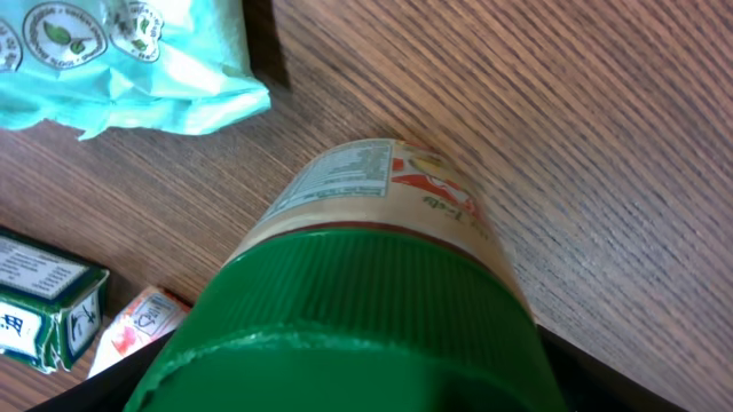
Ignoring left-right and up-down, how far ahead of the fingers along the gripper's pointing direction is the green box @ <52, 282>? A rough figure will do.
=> 4 cm
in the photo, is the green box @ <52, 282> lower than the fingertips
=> no
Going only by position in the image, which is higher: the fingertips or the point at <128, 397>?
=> the fingertips
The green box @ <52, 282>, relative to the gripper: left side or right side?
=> left
